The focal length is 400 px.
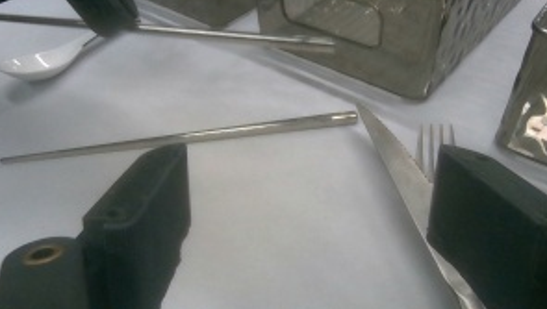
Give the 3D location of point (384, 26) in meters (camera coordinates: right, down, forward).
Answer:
(0.069, -0.079, 0.247)

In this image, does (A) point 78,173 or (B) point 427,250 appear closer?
(B) point 427,250

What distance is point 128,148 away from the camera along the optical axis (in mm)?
268

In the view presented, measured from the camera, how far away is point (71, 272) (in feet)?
0.200

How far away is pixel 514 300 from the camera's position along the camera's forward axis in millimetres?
74

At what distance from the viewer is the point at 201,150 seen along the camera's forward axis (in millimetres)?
261

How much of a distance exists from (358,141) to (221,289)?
0.121 meters

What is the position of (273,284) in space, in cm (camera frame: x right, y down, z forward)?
(0.0, 6.1, 19.2)

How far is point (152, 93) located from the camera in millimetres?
309

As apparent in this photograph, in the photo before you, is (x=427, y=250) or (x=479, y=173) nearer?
(x=479, y=173)

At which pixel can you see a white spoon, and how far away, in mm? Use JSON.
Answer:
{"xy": [41, 61], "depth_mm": 337}

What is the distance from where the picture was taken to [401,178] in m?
0.214

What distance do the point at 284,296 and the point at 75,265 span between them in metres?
0.139

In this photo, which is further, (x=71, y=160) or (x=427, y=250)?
(x=71, y=160)

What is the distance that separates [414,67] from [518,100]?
2.51 inches

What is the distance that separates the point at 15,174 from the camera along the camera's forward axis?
261 millimetres

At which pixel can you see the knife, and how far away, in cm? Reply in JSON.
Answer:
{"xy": [421, 198], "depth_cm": 20.5}

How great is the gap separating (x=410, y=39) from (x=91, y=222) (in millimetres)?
222

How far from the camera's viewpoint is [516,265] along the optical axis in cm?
7.3
